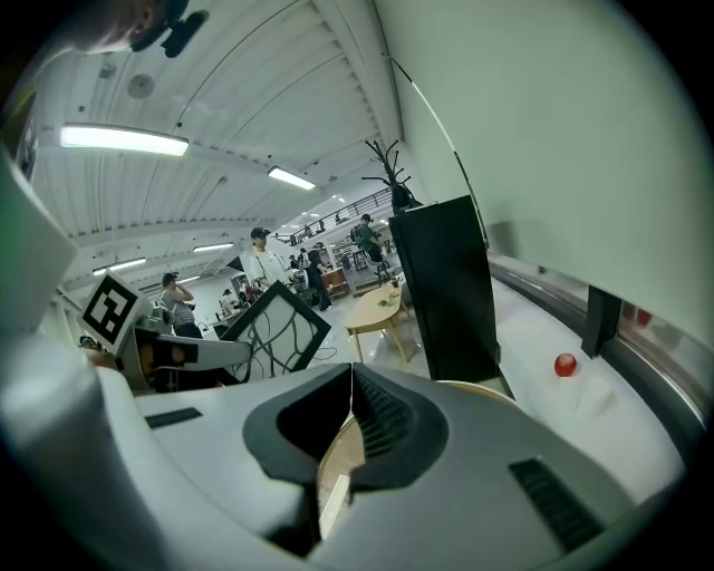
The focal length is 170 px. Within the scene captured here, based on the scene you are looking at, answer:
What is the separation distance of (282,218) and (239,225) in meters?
1.186

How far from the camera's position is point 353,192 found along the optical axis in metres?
4.093

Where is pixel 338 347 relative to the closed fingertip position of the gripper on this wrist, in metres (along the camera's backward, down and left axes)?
(-1.860, 0.710, 0.186)

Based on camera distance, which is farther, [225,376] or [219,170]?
[219,170]

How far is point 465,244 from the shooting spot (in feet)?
2.185

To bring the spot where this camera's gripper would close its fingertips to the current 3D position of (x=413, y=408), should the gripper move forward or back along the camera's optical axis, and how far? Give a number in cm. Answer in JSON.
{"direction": "back", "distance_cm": 5.1}

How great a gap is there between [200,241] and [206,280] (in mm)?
1199

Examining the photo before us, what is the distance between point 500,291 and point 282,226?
4.930 m

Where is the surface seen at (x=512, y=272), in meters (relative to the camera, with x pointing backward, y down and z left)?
(-1.032, -0.089, -1.224)

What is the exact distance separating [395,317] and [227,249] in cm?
482.3

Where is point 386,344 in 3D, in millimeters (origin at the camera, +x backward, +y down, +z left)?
(-1679, 619, -330)

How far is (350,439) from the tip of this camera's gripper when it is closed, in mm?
628

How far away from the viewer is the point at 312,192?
387.7 cm

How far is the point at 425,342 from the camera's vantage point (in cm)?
83.8

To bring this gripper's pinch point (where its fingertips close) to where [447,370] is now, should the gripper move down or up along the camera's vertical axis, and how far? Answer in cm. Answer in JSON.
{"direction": "down", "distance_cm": 44.9}

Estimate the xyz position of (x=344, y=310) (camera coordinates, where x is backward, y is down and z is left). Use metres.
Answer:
(-3.239, 0.511, 0.202)

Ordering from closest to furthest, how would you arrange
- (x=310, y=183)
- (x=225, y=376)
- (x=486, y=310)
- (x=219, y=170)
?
(x=225, y=376)
(x=486, y=310)
(x=219, y=170)
(x=310, y=183)

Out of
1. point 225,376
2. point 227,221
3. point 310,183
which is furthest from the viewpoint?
point 227,221

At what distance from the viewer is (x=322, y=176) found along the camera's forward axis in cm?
332.2

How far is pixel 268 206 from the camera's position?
3.649m

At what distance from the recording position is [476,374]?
0.810m

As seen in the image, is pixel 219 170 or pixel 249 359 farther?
pixel 219 170

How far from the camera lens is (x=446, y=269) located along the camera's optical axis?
71.6cm

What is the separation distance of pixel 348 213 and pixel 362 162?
4.472 feet

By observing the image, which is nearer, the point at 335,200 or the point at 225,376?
the point at 225,376

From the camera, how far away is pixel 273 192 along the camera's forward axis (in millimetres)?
3145

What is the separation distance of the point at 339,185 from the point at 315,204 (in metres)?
0.790
